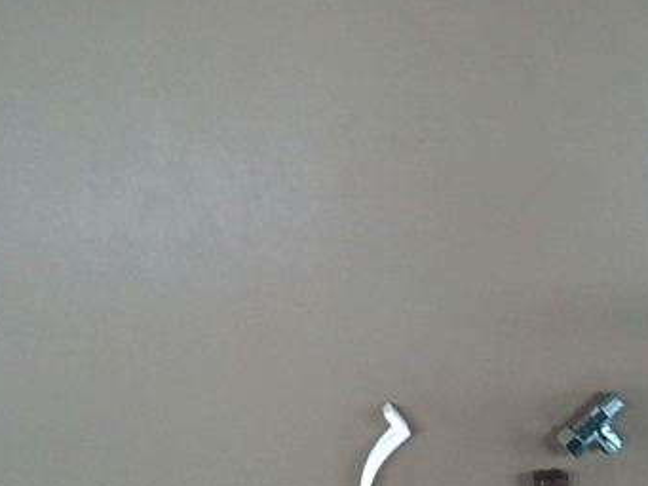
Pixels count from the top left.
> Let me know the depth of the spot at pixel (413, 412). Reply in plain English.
Roughly 59.8 cm from the viewpoint.
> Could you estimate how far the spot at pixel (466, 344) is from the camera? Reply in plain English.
Approximately 59.3 cm.
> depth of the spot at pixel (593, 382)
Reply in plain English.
The depth is 58.0 cm.
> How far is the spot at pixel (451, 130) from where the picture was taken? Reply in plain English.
The depth is 59.5 cm.
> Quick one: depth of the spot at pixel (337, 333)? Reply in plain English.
60.6 cm.
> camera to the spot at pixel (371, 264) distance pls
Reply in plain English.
I'd say 60.3 cm.
